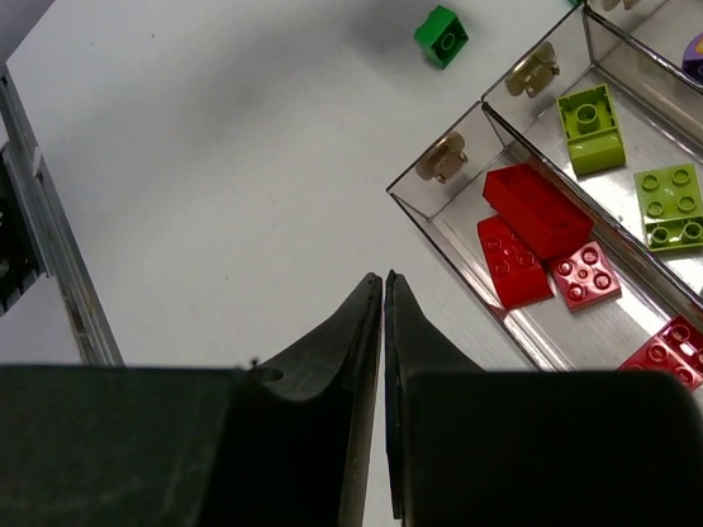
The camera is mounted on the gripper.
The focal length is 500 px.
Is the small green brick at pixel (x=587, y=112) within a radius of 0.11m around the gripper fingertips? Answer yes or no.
no
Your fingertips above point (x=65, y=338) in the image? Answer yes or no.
yes
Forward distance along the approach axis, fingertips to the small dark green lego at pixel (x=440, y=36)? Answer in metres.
0.262m
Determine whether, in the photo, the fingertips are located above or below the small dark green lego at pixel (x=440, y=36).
below
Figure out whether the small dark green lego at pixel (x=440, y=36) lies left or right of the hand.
right
